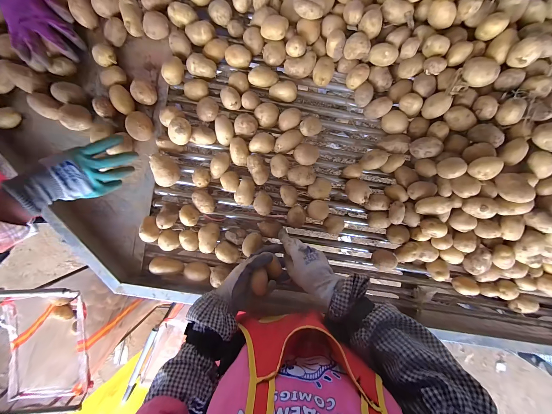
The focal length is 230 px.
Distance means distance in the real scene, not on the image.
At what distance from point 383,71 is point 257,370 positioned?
24.05 inches

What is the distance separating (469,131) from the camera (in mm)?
494

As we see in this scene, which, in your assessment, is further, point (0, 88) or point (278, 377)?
point (0, 88)

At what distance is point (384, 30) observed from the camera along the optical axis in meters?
0.502

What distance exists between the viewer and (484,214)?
0.468m

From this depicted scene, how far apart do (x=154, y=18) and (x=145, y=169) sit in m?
0.319

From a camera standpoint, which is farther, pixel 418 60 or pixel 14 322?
pixel 14 322

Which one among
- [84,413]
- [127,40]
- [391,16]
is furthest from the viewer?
[84,413]

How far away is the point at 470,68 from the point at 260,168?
1.514ft

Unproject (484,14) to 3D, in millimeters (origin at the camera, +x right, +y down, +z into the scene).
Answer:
(406, -376, 458)

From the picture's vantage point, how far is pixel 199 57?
507 mm

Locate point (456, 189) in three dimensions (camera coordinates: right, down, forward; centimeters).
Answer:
(37.5, -3.6, 48.7)

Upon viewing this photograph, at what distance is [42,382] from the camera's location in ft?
2.226

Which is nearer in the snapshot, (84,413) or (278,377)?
(278,377)

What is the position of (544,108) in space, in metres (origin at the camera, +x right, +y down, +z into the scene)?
(0.504, -0.184, 0.439)

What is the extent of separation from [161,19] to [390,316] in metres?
0.720

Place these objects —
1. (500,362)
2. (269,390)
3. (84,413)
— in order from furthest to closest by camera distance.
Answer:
(500,362), (84,413), (269,390)

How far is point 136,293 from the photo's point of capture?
514 millimetres

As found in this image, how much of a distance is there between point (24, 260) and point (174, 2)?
1593mm

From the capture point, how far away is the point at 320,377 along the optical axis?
28.7cm

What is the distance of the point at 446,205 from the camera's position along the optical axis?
47.7cm

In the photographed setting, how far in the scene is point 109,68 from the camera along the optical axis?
502 mm

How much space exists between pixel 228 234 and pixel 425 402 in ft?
1.393
